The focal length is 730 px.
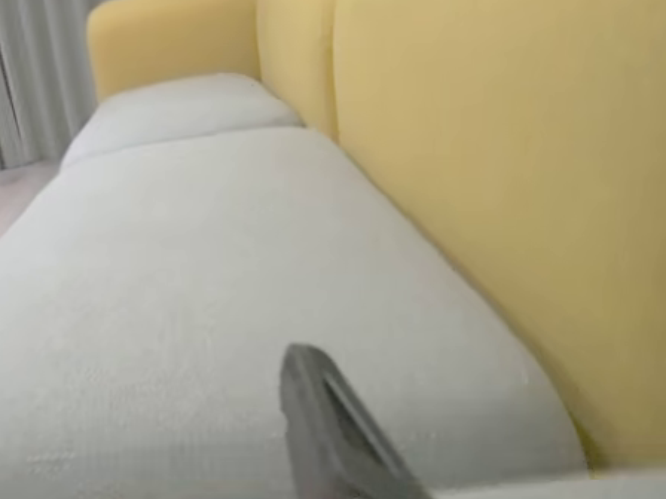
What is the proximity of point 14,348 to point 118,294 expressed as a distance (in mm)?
115

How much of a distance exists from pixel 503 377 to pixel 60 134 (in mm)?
3221

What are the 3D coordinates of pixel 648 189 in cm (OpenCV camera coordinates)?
(18.9, -3.5, 52.8)

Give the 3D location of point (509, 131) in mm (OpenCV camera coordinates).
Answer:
(145, -100, 711)

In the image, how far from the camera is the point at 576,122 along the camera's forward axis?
60.1cm

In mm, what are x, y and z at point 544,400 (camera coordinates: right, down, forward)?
(140, 105, 553)

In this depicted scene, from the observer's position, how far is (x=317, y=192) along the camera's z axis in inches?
38.30

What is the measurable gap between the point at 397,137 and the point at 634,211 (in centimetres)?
54.8

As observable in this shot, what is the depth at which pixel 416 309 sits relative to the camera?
63.0 cm

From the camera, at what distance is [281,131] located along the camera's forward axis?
1398mm

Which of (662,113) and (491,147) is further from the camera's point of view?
(491,147)

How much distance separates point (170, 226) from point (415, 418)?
17.23 inches

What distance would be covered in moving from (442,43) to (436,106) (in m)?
0.068

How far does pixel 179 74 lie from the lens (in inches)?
104.09

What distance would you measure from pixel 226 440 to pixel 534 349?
299 millimetres

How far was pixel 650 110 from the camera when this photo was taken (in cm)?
51.9

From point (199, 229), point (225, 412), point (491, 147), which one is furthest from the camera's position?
point (199, 229)

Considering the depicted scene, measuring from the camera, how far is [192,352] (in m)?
0.552

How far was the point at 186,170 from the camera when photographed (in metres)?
1.141

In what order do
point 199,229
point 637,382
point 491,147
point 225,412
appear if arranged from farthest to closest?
1. point 199,229
2. point 491,147
3. point 637,382
4. point 225,412

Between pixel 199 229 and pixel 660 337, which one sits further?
pixel 199 229

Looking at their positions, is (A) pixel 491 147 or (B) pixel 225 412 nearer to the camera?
(B) pixel 225 412

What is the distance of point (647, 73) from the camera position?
51.6 centimetres
